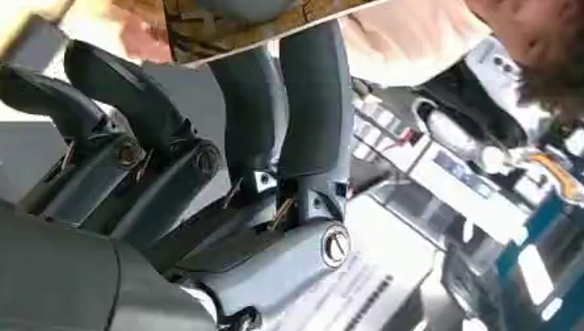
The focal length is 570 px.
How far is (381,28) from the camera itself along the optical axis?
0.930m

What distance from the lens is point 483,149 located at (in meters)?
2.014

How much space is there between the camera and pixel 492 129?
2.063 metres

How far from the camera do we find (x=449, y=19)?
2.947 feet

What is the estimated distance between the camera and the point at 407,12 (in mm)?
911

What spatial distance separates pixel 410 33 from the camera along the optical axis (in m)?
0.922

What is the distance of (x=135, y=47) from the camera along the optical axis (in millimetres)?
652

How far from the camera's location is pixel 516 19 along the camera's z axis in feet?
2.493
